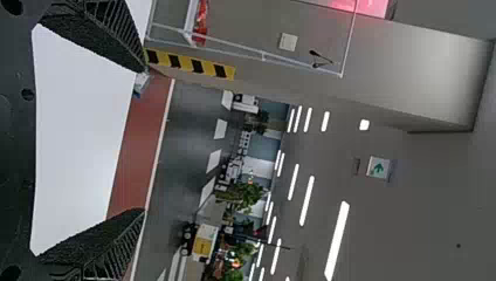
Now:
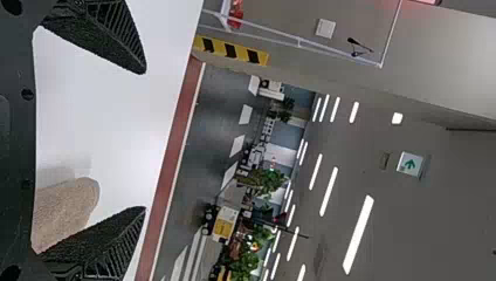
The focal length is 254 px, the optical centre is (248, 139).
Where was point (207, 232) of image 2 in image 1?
[187, 252]
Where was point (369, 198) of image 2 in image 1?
[344, 204]
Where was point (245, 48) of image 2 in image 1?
[211, 63]
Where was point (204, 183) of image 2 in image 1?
[180, 201]
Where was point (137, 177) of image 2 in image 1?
[79, 198]
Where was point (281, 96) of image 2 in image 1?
[255, 109]
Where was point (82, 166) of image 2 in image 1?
hidden
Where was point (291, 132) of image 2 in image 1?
[268, 144]
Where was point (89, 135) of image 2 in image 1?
hidden
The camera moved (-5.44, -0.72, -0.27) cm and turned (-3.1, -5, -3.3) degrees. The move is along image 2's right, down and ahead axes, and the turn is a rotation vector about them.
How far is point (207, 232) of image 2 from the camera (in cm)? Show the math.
In image 1: (187, 252)
Lens distortion: small
Without the rotation = (187, 252) rotated by (3.1, 5, 3.3) degrees = (205, 231)
Shift in x = 205 - 207 = -2 px, too small to triangulate
Depth: about 560.8 cm
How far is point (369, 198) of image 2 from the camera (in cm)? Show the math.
In image 1: (344, 204)
Lens distortion: small
Without the rotation = (344, 204) rotated by (3.1, 5, 3.3) degrees = (365, 198)
Shift in x = 365 - 369 = -4 px, too small to triangulate
Depth: about 385.7 cm
